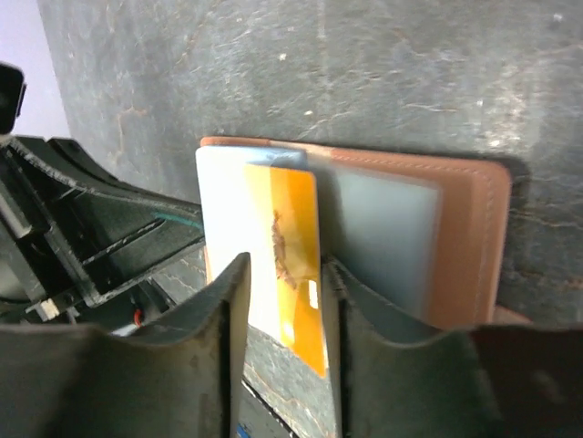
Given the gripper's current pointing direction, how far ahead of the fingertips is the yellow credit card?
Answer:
Roughly 1.6 cm
